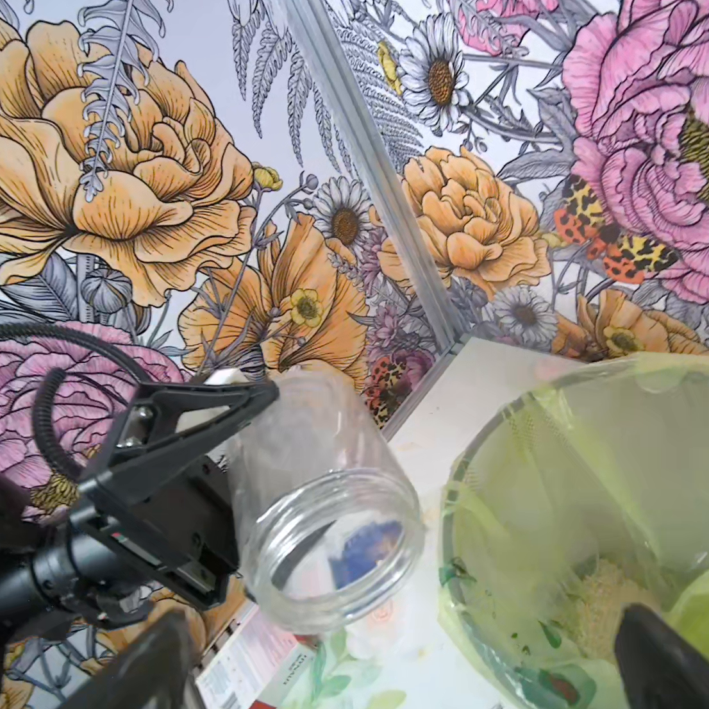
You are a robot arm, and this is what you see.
[INFO] jaw tip to the bag at 677,468 distance (mm): 297
